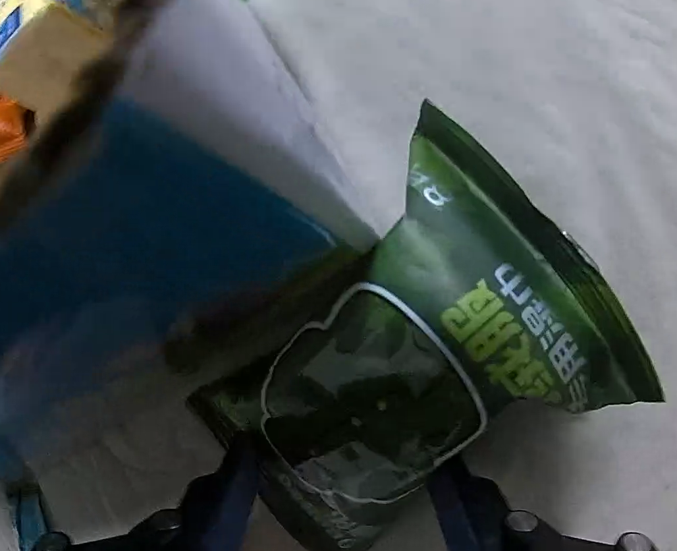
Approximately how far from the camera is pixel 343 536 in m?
0.103

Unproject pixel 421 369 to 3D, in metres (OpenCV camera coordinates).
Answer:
(0.019, 0.021, 0.090)

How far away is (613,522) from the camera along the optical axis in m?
0.103

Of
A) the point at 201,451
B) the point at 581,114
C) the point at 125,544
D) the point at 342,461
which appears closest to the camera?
the point at 125,544

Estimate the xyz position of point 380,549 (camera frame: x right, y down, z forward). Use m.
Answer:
(0.015, 0.099, 0.123)

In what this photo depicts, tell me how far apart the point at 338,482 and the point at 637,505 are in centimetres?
11.5

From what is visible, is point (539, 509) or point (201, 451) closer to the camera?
point (539, 509)

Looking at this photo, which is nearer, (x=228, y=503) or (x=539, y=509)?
(x=228, y=503)

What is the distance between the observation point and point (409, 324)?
9.1 cm

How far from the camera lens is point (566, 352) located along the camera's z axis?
0.271ft

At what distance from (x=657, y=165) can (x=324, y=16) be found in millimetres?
141

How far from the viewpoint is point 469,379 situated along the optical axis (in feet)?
0.287

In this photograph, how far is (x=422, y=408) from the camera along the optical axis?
0.091 m

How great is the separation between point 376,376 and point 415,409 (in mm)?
12

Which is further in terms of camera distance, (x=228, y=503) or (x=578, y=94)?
(x=578, y=94)

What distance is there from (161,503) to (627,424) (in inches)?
7.61

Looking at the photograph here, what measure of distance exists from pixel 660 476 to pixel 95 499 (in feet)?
0.845

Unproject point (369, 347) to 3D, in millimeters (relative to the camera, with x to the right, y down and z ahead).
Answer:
(7, 17, 95)

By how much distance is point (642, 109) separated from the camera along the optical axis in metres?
0.114

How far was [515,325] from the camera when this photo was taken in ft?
0.277

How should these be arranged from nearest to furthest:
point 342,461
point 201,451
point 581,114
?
point 342,461
point 581,114
point 201,451

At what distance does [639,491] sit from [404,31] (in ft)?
0.636

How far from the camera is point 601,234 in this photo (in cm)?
11.6
